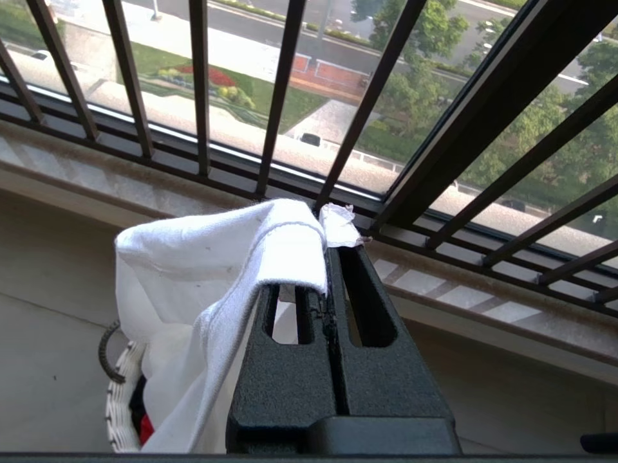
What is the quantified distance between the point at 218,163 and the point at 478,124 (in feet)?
1.835

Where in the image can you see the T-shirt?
(212, 270)

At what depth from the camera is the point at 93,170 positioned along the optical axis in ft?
3.128

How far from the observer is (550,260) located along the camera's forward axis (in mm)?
957

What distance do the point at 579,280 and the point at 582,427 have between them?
554 mm

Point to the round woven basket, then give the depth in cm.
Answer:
(118, 402), 72.7 cm

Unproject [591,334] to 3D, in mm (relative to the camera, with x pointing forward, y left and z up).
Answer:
(1002, -651, -239)

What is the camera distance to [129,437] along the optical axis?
0.720 metres

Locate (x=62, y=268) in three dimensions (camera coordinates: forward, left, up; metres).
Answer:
(1.108, 0.687, -0.103)

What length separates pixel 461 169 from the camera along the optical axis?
28.57 inches

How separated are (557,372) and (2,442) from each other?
1511mm

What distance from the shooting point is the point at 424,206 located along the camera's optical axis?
33.51 inches

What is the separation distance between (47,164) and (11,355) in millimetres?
504

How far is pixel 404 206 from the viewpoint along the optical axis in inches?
33.80

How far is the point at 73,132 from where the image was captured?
36.33 inches

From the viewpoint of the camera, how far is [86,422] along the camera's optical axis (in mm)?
990
